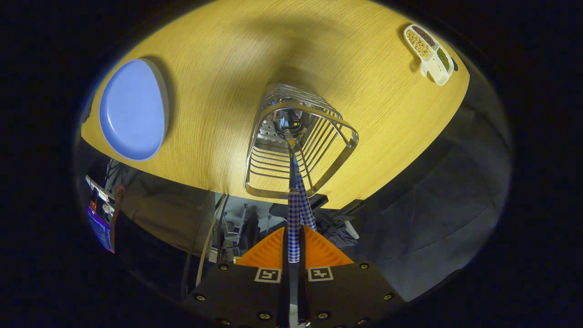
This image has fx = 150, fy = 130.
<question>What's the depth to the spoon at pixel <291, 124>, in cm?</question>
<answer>Approx. 18.5 cm</answer>
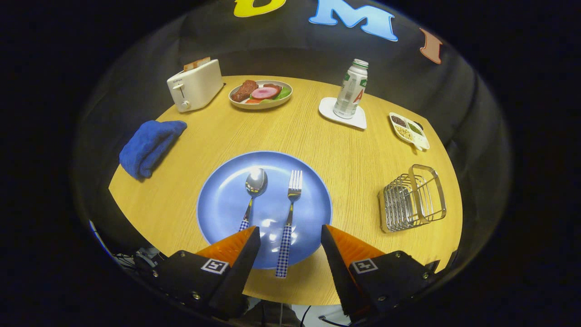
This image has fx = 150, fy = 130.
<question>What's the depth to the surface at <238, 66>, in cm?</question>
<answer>Approx. 51.8 cm</answer>
